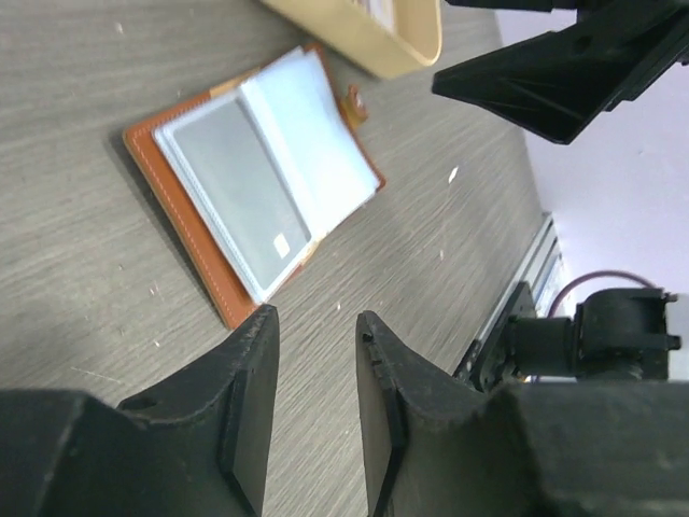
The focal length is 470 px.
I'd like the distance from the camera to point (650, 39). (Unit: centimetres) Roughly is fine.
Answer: 19 centimetres
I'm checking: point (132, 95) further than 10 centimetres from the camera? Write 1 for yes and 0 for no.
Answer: 1
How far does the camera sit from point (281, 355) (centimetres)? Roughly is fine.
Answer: 25 centimetres
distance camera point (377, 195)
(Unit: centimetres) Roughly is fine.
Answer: 35 centimetres
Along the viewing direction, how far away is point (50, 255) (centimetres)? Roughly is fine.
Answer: 16 centimetres
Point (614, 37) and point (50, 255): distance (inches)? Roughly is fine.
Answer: 9 inches
